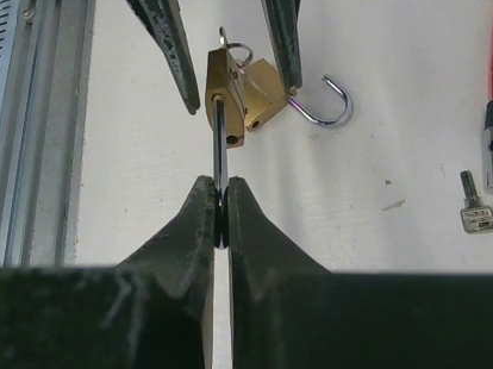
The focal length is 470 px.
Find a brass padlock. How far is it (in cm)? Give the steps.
Pixel: (264, 89)
Edges: (266, 61), (266, 122)
Size in the image = 122 − 61 = 61 px
Real size ≈ 4.8 cm
Distance from the camera = focal length × real size / size in the image = 470 × 4.8 / 61 = 37.0 cm
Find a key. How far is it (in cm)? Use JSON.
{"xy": [479, 219], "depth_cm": 28.3}
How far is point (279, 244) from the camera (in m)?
0.092
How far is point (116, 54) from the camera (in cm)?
42.3
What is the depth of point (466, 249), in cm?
28.2
